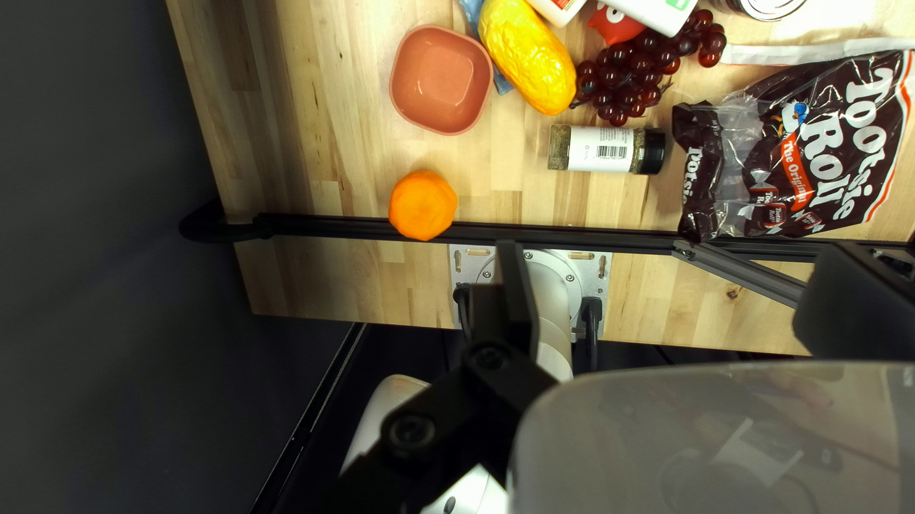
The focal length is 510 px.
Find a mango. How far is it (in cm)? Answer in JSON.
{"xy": [528, 57], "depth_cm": 43.8}
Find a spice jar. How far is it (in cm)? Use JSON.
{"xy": [606, 150], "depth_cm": 47.2}
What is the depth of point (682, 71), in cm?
46.8
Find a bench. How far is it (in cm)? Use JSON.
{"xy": [314, 123], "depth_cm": 55.4}
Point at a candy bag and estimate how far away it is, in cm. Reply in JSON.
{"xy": [811, 144], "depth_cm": 44.4}
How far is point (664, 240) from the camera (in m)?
0.540
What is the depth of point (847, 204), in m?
0.460
